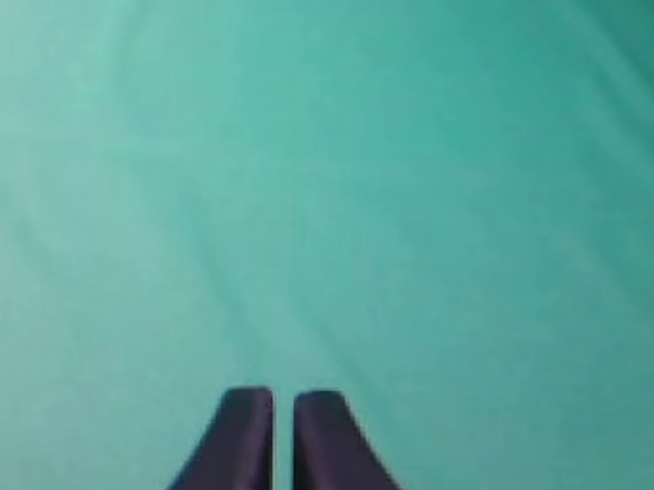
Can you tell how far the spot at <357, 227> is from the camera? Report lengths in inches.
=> 14.5in
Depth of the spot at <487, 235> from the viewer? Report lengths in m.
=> 0.372m
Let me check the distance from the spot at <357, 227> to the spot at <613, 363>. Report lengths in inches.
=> 4.1in
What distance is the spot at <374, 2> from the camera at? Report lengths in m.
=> 0.519m
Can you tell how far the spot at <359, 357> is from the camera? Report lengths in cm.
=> 31.6cm
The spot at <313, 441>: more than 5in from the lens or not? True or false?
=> false
